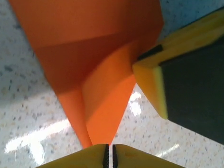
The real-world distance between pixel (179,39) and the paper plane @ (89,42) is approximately 59 millimeters.
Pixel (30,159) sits 134 millimeters from the camera.
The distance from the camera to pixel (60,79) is 126 millimeters.
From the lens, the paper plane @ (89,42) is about 128 millimeters away.
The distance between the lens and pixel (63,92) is 129 millimeters.
